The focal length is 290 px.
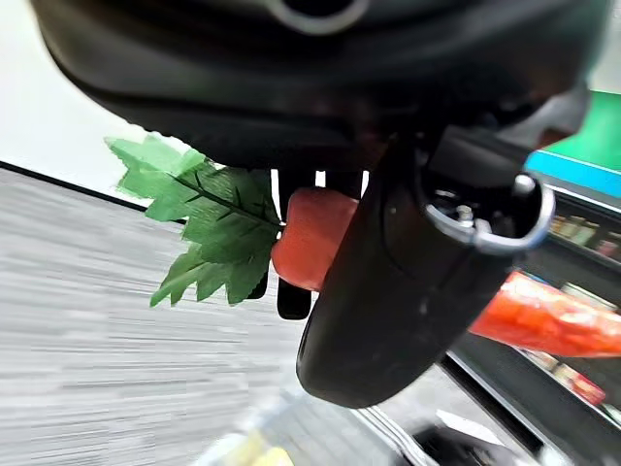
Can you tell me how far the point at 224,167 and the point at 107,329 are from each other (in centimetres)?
122.8

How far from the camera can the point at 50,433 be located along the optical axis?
2.312ft

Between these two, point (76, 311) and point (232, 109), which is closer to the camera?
point (232, 109)

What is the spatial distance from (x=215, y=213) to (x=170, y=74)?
0.077 m

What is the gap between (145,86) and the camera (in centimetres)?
5.3

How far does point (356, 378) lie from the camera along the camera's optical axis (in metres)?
0.078

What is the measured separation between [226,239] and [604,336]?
6.04 inches

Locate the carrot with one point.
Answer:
[308,231]

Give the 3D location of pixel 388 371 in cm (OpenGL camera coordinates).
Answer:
(1.5, -3.1, -7.4)

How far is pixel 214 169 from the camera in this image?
0.116 meters

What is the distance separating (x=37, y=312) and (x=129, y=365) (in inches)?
13.68

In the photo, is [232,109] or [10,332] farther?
[10,332]

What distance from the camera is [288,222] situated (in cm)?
10.4

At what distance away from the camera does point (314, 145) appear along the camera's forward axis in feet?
0.209

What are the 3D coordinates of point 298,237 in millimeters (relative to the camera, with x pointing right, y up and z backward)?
(-10, 3, -102)

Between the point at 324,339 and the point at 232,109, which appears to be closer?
the point at 232,109

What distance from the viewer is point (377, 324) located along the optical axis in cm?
6.7

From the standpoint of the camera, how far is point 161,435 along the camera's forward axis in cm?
83.7
